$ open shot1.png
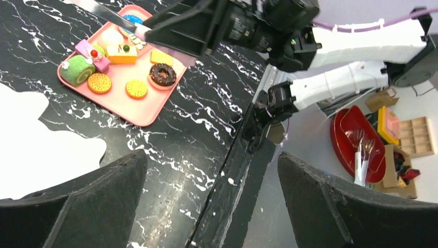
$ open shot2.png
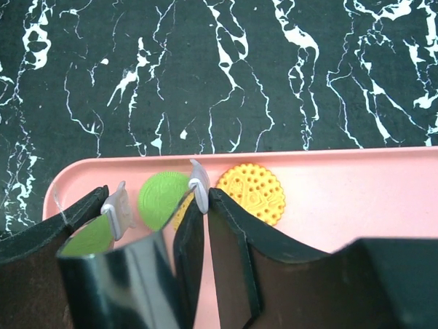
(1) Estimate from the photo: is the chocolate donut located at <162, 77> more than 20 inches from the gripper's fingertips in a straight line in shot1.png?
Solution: no
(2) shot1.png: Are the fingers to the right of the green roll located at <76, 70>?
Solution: yes
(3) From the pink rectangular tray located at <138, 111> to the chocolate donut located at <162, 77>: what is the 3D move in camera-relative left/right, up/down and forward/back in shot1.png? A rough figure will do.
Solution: 2 inches to the right, then 3 inches up, then 1 inch forward
